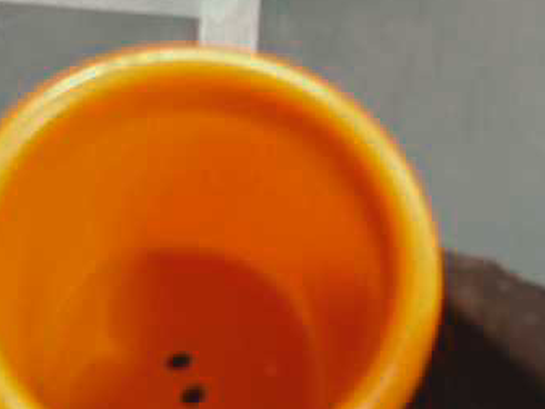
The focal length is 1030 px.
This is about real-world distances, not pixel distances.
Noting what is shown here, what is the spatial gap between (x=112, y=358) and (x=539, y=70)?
0.344 feet

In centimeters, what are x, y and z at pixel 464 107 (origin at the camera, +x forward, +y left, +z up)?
(19.9, -3.6, 1.8)

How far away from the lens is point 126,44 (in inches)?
7.73

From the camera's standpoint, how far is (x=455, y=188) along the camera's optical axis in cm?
19.1

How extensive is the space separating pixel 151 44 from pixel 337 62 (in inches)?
1.42

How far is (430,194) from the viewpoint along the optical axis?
190 millimetres

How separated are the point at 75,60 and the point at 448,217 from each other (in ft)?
0.247

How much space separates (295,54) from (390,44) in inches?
0.75

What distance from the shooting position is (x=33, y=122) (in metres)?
0.115

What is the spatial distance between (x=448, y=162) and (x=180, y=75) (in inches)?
3.27

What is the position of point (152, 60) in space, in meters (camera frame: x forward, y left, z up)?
(0.121, 0.014, 0.017)

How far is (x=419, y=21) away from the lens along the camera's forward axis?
207 mm

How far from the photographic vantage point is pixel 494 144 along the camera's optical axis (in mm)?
196

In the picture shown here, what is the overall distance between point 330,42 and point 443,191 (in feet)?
0.122

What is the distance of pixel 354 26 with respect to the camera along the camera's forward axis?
0.671 feet

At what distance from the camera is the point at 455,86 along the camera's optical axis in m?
0.201

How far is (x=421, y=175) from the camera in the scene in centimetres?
19.1

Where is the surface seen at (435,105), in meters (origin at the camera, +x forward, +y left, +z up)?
(0.198, -0.031, 0.019)
